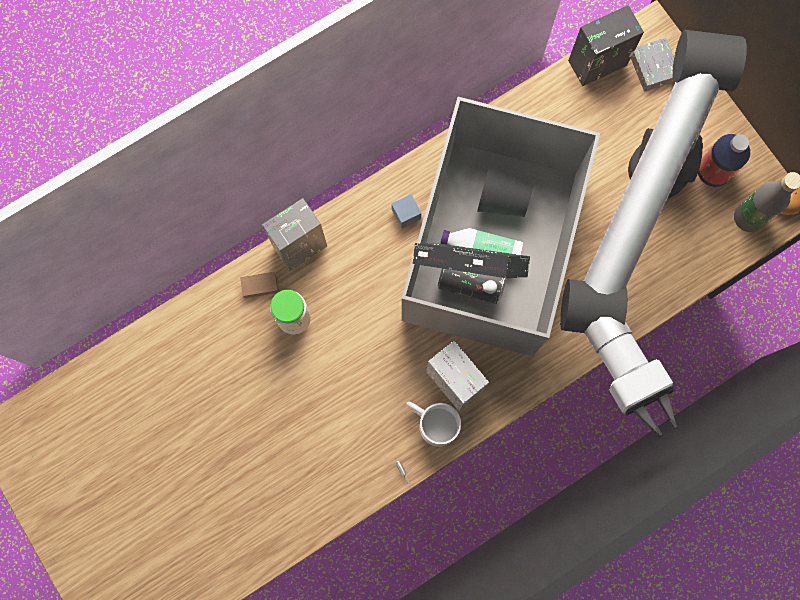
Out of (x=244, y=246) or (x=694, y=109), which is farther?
(x=244, y=246)

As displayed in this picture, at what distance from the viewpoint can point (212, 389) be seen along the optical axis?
193.4 cm

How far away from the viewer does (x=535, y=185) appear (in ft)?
6.591

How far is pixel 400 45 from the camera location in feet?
7.283

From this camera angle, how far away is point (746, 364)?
2.703 meters

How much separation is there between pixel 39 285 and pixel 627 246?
4.208 feet

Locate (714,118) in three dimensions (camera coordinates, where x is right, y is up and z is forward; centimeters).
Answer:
(62.9, 36.3, 203.9)

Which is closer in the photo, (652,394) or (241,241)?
(652,394)

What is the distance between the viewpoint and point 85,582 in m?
1.864

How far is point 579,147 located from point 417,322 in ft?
1.450

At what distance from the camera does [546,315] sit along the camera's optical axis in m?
1.823

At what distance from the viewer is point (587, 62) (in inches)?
77.41

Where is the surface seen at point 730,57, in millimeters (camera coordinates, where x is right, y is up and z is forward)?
(543, 398, 1674)

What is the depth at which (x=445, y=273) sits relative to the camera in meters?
1.908

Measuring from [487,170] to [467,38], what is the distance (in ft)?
1.773

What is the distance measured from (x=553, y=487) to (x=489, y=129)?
1112 millimetres
